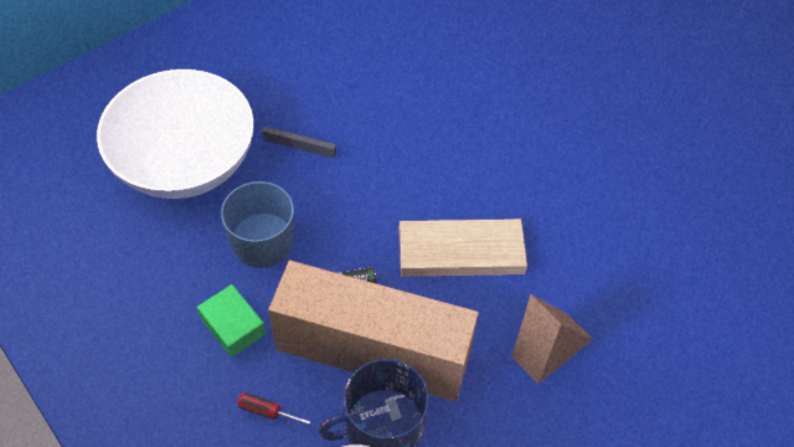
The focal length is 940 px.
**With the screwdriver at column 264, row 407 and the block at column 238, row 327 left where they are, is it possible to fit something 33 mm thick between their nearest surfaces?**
yes

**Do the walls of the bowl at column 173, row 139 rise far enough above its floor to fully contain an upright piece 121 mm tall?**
no

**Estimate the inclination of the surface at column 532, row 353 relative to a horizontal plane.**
around 90 deg

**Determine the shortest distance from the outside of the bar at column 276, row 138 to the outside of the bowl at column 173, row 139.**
around 32 mm

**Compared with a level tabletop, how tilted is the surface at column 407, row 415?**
around 0 deg

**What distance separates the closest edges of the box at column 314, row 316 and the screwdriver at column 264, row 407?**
around 64 mm

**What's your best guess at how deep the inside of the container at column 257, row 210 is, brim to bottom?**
around 63 mm

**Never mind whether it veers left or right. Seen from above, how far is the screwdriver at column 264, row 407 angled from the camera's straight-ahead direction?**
around 73 deg

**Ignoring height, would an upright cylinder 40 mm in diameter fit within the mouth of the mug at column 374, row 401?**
yes

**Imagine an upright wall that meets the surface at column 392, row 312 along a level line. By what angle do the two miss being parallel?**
around 90 deg

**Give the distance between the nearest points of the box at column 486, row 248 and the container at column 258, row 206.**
around 133 mm

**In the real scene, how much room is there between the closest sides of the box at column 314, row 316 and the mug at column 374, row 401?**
around 6 mm

